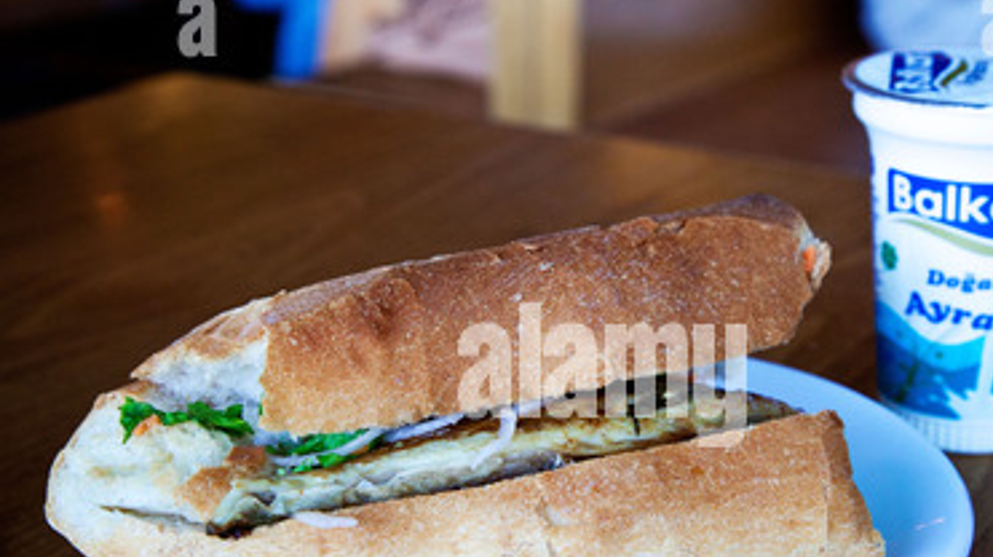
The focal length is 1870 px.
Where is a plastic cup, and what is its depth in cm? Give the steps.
Pixel: (978, 239)
Opposite edges: (972, 62), (972, 448)
Size in pixels = 448 − 62 = 386 px
Actual size ≈ 11.1 cm
Distance from the camera = focal length × actual size ÷ size in pixels = 1870 × 11.1 ÷ 386 = 53.8 cm
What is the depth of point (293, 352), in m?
0.467
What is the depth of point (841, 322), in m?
0.655
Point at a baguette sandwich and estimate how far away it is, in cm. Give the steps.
Pixel: (488, 437)
Opposite edges: (54, 478), (825, 413)
Size in pixels = √((825 − 54)² + (478 − 413)²) = 774 px
Actual size ≈ 19.5 cm
Distance from the camera = focal length × actual size ÷ size in pixels = 1870 × 19.5 ÷ 774 = 47.1 cm
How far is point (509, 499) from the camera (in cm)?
45.6
